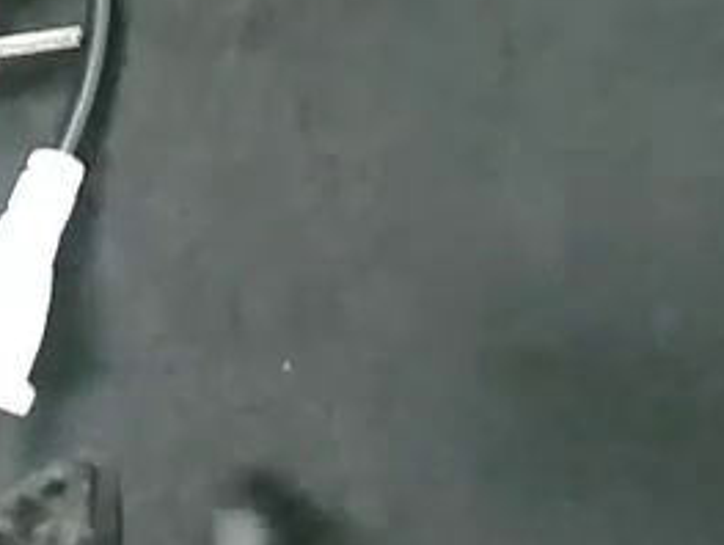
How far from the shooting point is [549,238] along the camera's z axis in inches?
7.70

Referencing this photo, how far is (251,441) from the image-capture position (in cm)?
19.3

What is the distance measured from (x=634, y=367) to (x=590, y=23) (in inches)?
2.06

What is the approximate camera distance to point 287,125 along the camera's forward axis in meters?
0.191

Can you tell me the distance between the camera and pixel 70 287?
7.44 inches

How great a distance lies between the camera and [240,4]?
189mm

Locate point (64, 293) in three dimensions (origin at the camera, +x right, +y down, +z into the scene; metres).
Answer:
(-0.046, 0.003, 0.189)

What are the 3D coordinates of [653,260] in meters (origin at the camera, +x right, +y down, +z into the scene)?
(0.044, -0.002, 0.197)

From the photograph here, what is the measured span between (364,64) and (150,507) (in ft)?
0.248

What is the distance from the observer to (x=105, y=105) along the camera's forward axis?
7.40 inches

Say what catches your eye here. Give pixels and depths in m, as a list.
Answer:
- bench (653, 105): 0.196 m

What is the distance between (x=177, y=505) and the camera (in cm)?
19.3

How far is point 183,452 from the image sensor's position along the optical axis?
19.2cm

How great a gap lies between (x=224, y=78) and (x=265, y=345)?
41 mm

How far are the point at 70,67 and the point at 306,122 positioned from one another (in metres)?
0.037
